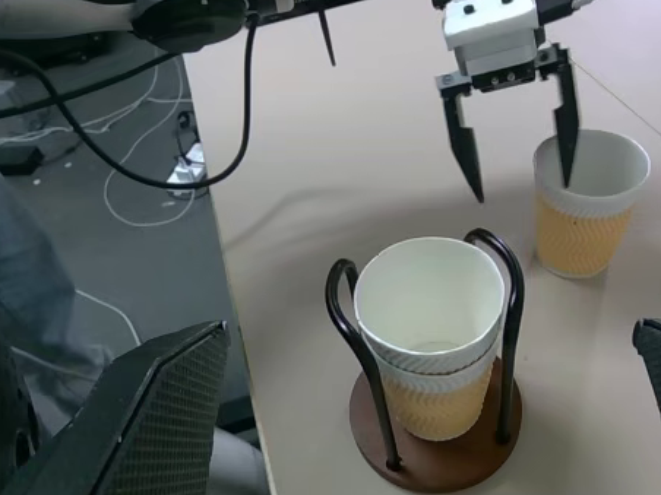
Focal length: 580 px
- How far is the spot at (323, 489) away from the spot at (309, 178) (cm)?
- 27.9 cm
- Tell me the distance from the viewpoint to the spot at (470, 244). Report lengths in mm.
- 282 mm
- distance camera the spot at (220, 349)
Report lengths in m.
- 0.099 m
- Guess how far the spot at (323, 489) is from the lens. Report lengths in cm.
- 31.8 cm
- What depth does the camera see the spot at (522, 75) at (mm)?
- 331 mm
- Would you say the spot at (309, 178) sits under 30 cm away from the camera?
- no
